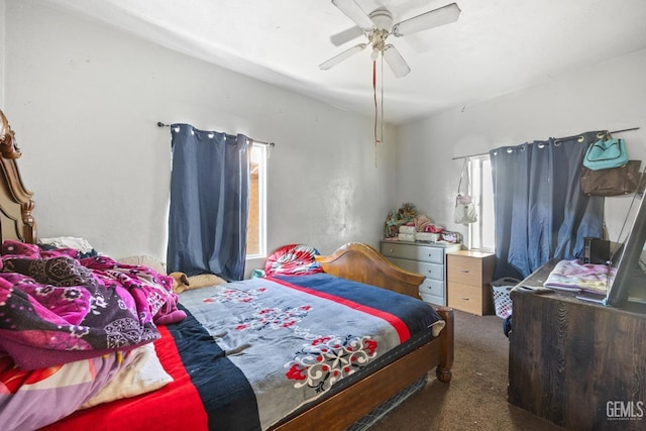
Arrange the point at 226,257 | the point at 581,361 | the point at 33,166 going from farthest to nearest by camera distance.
the point at 226,257, the point at 33,166, the point at 581,361

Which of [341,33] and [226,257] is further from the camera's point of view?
[226,257]

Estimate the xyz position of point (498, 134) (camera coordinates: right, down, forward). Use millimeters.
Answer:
(2105, -971, 3379)

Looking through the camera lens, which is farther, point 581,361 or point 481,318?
point 481,318

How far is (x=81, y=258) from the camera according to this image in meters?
1.67

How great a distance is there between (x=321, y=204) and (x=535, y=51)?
8.30 ft

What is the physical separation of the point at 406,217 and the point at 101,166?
365 cm

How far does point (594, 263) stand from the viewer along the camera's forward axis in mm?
2428

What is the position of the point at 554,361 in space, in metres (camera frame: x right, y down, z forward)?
(1.29, 0.81, 1.56)

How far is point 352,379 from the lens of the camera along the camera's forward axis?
4.38 ft

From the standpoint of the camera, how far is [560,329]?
155 cm

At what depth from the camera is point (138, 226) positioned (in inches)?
91.0

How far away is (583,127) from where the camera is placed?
9.12 ft

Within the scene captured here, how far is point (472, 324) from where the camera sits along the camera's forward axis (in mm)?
2930

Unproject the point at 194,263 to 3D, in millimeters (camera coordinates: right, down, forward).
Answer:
(-1149, 433, 2510)

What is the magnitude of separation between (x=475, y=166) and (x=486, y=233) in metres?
0.89

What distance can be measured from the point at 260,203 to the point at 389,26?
6.59 ft

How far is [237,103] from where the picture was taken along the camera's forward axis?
2.85m

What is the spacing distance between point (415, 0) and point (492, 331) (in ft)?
9.48

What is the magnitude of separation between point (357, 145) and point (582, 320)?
10.1 feet

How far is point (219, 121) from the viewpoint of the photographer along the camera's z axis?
272 cm

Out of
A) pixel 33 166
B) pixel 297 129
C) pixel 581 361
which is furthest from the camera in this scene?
pixel 297 129

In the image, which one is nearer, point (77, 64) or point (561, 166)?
point (77, 64)
